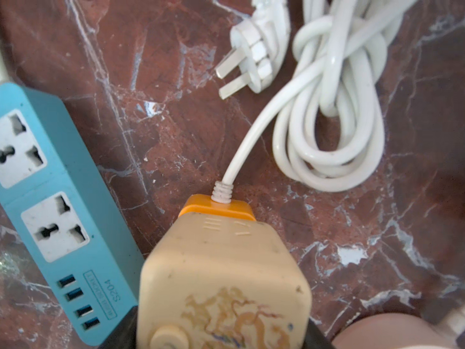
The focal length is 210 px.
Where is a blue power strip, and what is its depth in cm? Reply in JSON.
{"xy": [19, 134], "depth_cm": 12.5}
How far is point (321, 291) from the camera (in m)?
0.162
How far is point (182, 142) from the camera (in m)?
0.151
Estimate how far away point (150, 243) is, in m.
0.164
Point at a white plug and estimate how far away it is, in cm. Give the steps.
Pixel: (261, 35)
Opposite edges: (230, 40), (283, 61)
Size in the image = sqrt((283 - 230)^2 + (61 - 40)^2) = 57 px
Real size ≈ 3.2 cm
Distance = focal length * real size / size in the image = 210 * 3.2 / 57 = 11.8 cm
